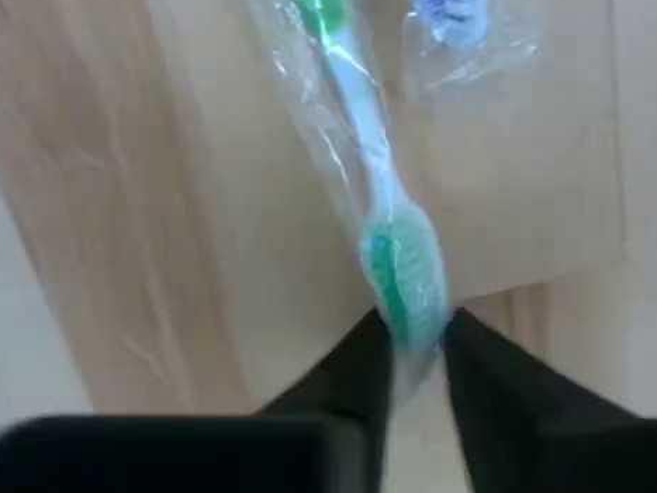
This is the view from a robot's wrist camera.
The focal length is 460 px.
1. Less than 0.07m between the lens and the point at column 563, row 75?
no
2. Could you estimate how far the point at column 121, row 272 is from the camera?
9.9cm
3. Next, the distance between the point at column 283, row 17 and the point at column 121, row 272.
6.0cm
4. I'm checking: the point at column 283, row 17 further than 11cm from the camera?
no
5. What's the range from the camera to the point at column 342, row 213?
9.2cm
